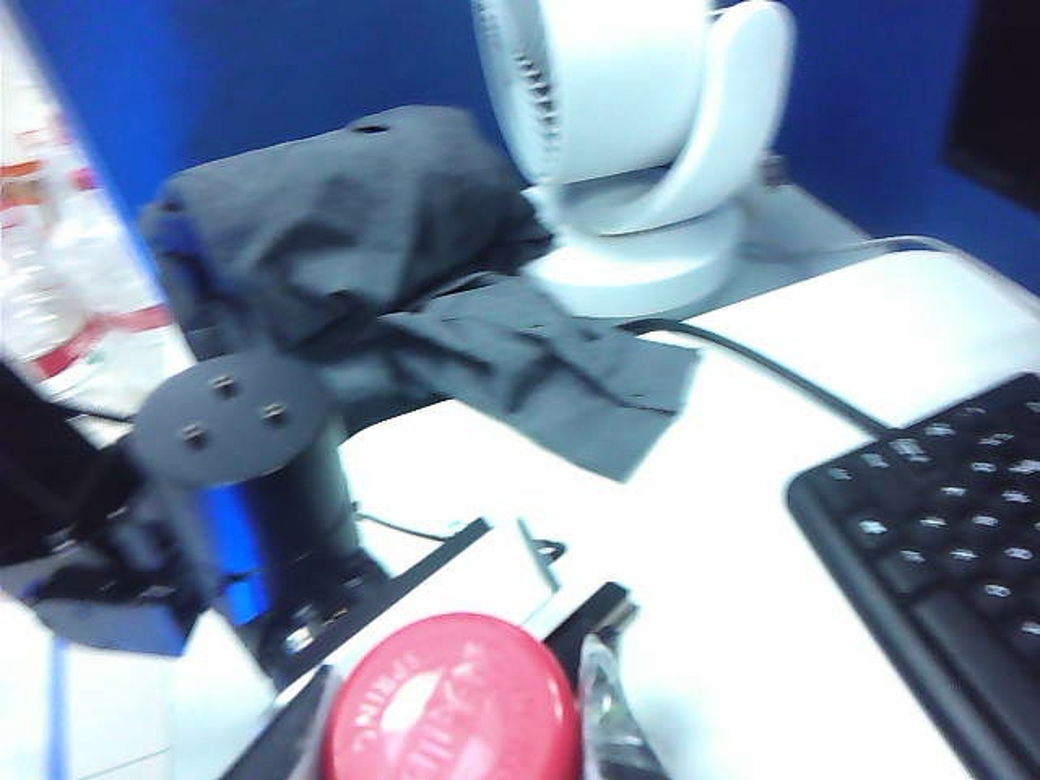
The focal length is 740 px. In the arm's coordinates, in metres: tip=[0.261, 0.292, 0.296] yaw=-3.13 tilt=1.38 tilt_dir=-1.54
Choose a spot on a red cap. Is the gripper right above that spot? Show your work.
Red cap: pixel (452, 691)
Spot straight below the gripper: (460, 675)
Offset right in the picture ≈ -0.001 m
Offset up in the picture ≈ -0.004 m
Picture right, in the arm's axes = (cos(yaw), sin(yaw)) = (cos(-3.13), sin(-3.13)) = (-1.000, -0.012)
Picture up, in the arm's axes = (-sin(yaw), cos(yaw)) = (0.012, -1.000)
Move = offset right * picture right + offset up * picture up = -0.001 * (-1.000, -0.012) + (-0.004) * (0.012, -1.000) = (0.001, 0.004) m
New position = tip + move = (0.261, 0.292) + (0.001, 0.004) = (0.262, 0.296) m
Distance to move = sqrt(0.001^2 + 0.004^2) = 0.004 m
Lined up (within 0.02 m)? 0.004 < 0.02, so yes
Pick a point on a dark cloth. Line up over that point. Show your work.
Dark cloth: pixel (359, 228)
Spot straight below the gripper: (460, 675)
Offset right in the picture ≈ -0.117 m
Offset up in the picture ≈ 0.351 m
Picture right, in the arm's axes = (cos(yaw), sin(yaw)) = (cos(-3.13), sin(-3.13)) = (-1.000, -0.012)
Picture up, in the arm's axes = (-sin(yaw), cos(yaw)) = (0.012, -1.000)
Move = offset right * picture right + offset up * picture up = -0.117 * (-1.000, -0.012) + 0.351 * (0.012, -1.000) = (0.121, -0.350) m
New position = tip + move = (0.261, 0.292) + (0.121, -0.350) = (0.382, -0.058) m
Distance to move = sqrt(0.121^2 + (-0.350)^2) = 0.370 m
Lined up to begin with (within 0.02 m)? 0.370 >= 0.02, so no
